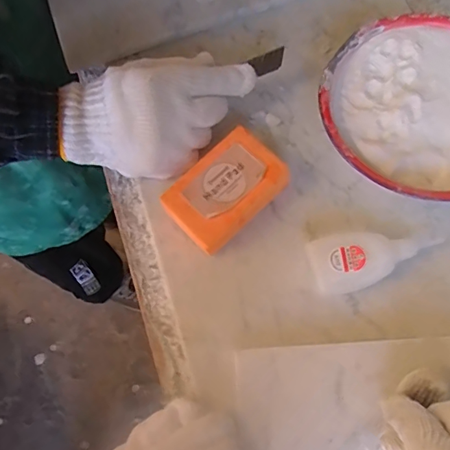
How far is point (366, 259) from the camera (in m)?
0.343
